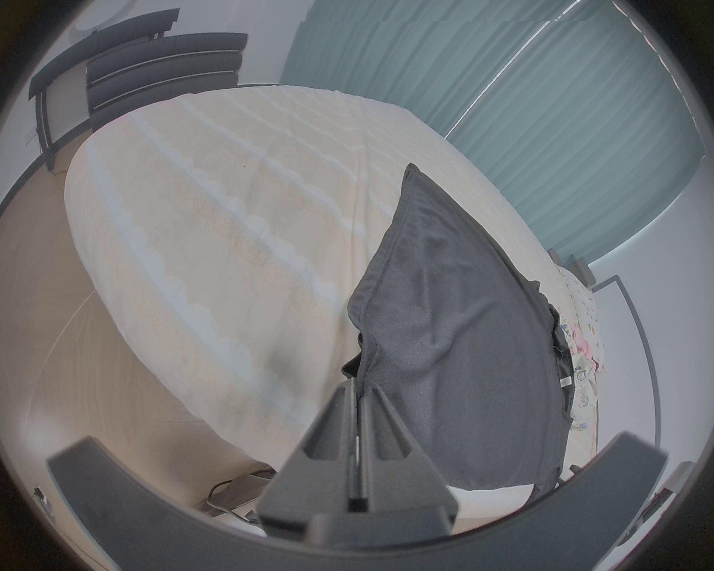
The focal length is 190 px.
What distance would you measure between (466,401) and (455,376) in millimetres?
29

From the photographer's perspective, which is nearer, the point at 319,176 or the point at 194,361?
the point at 194,361

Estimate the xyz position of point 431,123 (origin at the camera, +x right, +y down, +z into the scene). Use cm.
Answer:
(56.0, -119.7, 111.0)

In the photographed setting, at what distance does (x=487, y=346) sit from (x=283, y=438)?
228 mm

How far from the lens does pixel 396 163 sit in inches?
12.46

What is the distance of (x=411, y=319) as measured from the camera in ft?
0.500

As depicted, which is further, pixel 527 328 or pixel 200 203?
pixel 527 328

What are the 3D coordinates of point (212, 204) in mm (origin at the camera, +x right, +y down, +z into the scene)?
(-116, -65, 127)

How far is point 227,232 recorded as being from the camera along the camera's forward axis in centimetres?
12.4

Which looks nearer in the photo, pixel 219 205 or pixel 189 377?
pixel 189 377

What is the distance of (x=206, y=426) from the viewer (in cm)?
8.3

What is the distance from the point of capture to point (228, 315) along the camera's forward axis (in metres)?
0.104

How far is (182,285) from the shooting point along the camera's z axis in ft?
0.316

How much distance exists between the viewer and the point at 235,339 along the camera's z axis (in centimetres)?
10.0

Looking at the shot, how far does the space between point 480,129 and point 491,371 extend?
1.616 m

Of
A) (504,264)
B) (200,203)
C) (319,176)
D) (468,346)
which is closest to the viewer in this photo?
(200,203)

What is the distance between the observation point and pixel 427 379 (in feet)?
0.439

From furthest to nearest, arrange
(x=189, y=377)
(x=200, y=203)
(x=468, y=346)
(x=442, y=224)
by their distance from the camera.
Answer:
(x=442, y=224), (x=468, y=346), (x=200, y=203), (x=189, y=377)

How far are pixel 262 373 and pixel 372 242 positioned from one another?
14.6 centimetres

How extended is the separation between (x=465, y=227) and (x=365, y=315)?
0.928 feet

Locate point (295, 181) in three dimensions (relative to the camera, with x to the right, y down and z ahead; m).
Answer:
(-0.062, -0.106, 0.180)

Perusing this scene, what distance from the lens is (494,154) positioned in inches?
41.23
